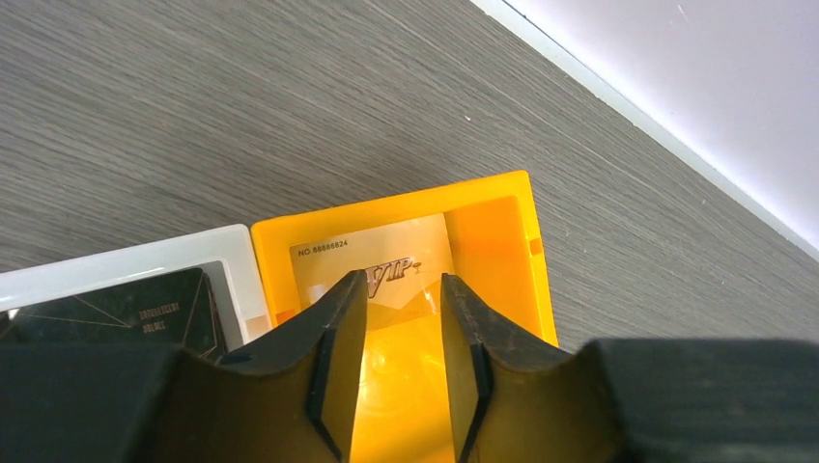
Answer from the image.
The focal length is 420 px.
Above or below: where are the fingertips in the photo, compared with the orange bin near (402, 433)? above
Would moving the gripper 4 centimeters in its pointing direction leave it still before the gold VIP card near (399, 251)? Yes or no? yes
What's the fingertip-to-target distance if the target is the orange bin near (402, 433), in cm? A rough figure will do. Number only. 13
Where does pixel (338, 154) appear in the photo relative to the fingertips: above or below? above
